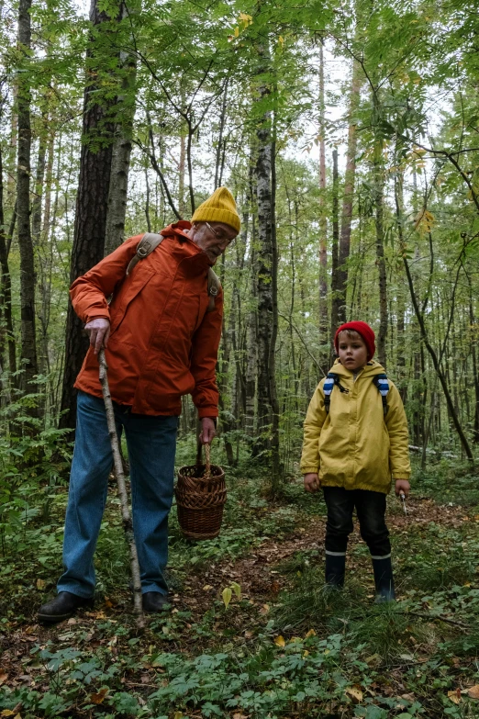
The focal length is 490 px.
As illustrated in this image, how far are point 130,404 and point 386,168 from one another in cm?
534

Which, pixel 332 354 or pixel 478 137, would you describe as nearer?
pixel 478 137

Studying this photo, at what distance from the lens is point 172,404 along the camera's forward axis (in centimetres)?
326

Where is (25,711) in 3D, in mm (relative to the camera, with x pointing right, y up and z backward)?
(-918, -1507, -2086)

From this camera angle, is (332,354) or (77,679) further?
(332,354)

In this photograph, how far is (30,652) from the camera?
2539 millimetres

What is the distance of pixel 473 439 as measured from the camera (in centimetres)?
1491

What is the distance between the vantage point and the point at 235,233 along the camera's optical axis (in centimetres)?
336

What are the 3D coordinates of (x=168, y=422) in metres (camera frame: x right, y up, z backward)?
(-0.49, -0.44, -3.37)

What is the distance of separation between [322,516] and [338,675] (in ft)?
12.8

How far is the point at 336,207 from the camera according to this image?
9.59 m

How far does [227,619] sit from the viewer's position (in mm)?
3139

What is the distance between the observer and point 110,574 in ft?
11.5

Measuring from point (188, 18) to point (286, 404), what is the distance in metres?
10.8

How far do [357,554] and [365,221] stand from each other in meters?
6.06

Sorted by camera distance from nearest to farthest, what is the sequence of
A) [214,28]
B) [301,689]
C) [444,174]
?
1. [301,689]
2. [214,28]
3. [444,174]

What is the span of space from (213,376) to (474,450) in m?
11.8

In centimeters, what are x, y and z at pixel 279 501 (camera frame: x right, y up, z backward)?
(54, -191, -654)

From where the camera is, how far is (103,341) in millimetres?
2926

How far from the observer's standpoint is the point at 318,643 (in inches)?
99.3

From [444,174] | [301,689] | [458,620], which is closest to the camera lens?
[301,689]

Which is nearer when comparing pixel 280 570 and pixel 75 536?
pixel 75 536

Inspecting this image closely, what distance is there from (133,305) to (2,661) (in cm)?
206
